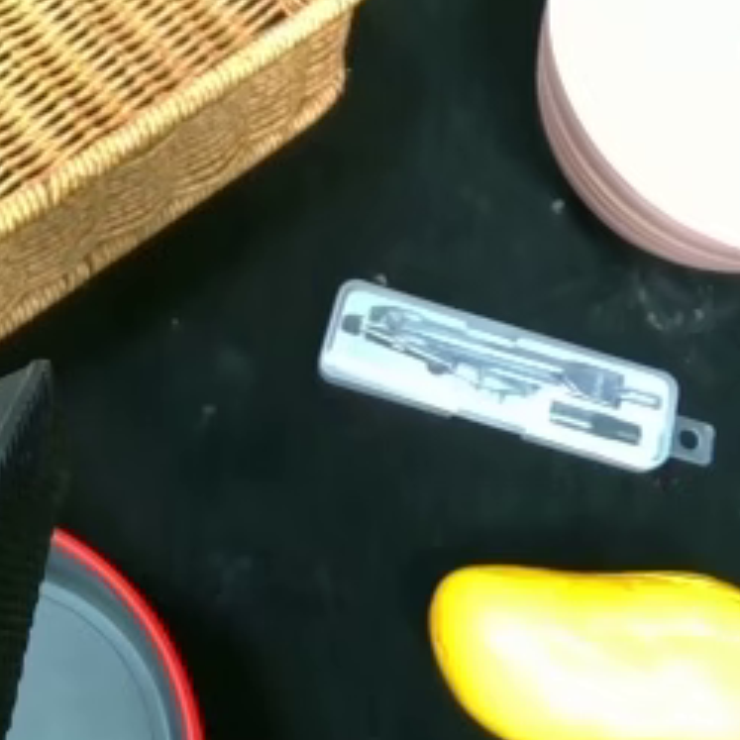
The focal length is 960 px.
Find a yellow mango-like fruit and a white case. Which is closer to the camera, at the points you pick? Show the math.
Yellow mango-like fruit: pixel (634, 667), depth ≈ 27.8 cm
White case: pixel (423, 355), depth ≈ 33.3 cm
Comparison: 27.8 < 33.3
Closer: yellow mango-like fruit
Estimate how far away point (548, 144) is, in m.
0.377
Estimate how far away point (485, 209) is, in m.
0.364
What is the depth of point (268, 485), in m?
0.322
